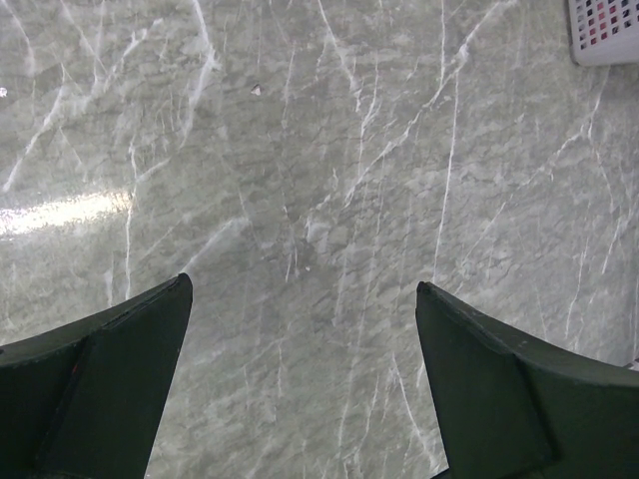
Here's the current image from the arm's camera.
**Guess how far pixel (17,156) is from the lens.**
0.266 m

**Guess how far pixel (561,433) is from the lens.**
0.061 m

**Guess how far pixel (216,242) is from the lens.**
0.319 m

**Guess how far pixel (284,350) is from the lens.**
0.344 m

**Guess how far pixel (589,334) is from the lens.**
0.503 m

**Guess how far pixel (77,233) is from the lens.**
0.281 m

